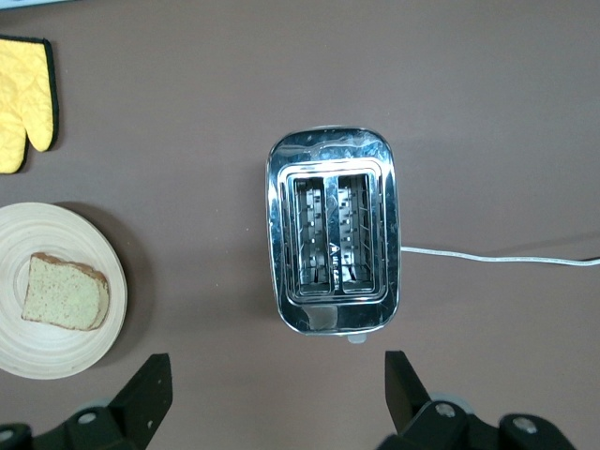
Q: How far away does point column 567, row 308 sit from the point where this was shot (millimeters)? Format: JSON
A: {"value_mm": 599}
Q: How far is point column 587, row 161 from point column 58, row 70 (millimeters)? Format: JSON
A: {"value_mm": 888}
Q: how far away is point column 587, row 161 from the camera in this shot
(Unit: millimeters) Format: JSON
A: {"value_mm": 578}
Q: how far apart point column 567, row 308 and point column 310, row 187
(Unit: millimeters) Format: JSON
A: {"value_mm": 495}
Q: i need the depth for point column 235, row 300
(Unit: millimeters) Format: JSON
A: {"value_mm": 629}
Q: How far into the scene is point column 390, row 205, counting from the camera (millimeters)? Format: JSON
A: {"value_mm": 424}
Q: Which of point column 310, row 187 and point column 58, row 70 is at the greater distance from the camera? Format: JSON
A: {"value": "point column 58, row 70"}
